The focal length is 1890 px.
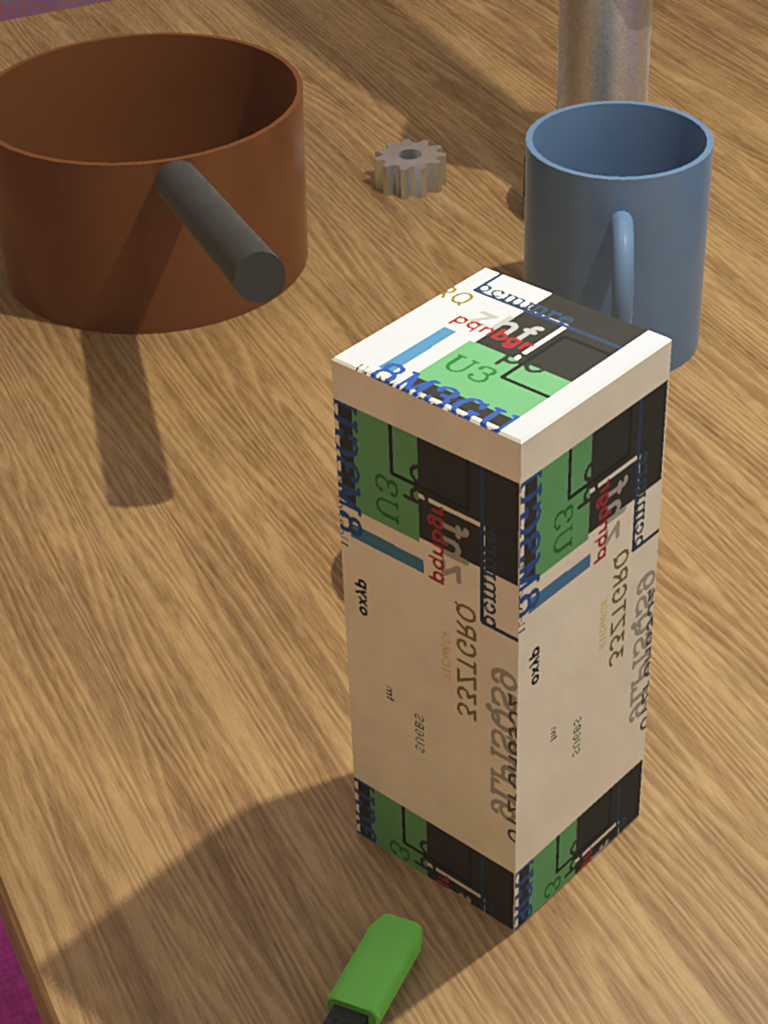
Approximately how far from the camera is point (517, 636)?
557 mm

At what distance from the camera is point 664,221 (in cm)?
86.6

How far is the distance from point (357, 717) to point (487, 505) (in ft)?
0.41

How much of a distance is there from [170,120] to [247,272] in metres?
0.34

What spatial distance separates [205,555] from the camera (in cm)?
80.8

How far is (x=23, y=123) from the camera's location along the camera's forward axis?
1027mm

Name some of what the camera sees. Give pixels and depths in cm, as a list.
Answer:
- gear (410, 169): 107.3 cm
- pot (122, 215): 92.2 cm

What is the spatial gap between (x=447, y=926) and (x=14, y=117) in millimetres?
566

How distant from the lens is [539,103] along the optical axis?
1.18 m

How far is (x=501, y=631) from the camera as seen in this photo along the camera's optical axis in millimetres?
561

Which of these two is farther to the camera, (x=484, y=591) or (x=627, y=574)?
(x=627, y=574)

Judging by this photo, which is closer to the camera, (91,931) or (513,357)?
(513,357)

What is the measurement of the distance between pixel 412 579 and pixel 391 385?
0.222 feet

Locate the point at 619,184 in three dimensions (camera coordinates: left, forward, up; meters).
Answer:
(-0.106, 0.851, 0.148)

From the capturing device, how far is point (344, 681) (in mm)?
738

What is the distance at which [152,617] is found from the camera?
77.5 centimetres

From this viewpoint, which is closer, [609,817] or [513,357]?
[513,357]

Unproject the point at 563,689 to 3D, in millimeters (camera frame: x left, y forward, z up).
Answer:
(-56, 592, -56)
